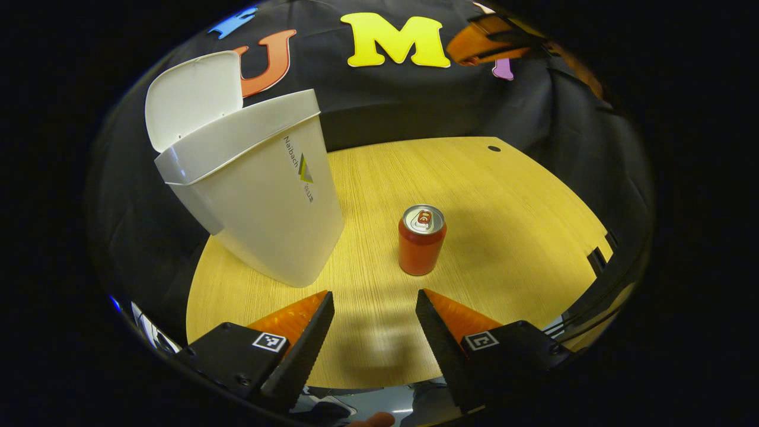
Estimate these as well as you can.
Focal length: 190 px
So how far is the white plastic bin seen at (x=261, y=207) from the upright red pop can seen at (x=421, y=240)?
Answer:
17.6cm
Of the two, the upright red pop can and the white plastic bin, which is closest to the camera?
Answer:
The white plastic bin
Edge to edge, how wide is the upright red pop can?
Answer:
5.4cm
